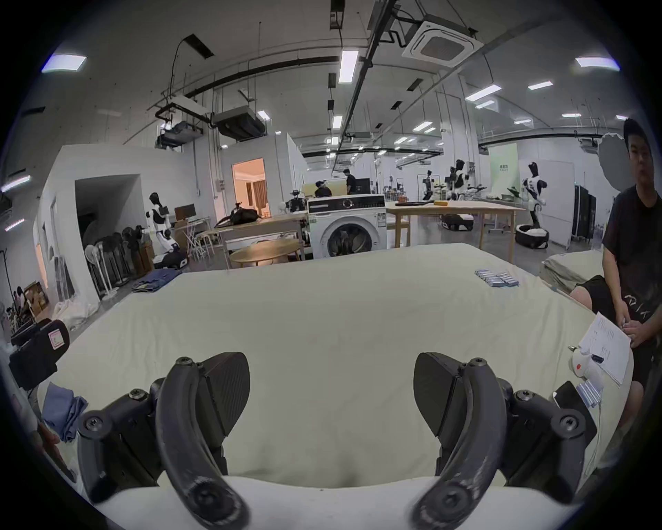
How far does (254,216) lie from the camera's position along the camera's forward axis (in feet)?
5.181

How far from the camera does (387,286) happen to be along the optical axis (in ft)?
2.048

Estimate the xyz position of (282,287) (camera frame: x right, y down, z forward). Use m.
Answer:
(-0.177, 0.083, 0.700)

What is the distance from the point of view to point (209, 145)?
453.4 centimetres

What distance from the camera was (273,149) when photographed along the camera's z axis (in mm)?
5386

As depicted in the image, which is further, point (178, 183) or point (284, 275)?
point (178, 183)

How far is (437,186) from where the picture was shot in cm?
556.8

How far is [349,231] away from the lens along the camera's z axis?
1.500m

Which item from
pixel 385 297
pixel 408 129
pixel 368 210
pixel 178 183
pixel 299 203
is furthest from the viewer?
pixel 408 129

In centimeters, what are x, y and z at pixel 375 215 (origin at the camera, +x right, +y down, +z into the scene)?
(33.1, -37.0, 140.7)

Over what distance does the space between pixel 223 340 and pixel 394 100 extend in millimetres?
9839

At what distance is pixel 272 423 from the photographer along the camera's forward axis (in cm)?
22.9

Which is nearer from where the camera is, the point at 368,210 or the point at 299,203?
the point at 368,210

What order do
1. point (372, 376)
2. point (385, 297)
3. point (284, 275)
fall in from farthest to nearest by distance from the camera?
1. point (284, 275)
2. point (385, 297)
3. point (372, 376)

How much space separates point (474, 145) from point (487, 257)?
21.832 feet

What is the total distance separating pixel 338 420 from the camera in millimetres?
233

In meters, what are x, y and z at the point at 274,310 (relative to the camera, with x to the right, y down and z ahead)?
(-0.166, 0.132, 0.554)

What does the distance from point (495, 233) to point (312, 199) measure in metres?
4.214

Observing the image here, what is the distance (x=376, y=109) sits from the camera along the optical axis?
6742 millimetres

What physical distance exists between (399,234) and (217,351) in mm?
1500

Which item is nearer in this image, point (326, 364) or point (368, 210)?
point (326, 364)

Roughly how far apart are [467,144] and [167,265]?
8.529 metres

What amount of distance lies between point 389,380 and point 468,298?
375 mm
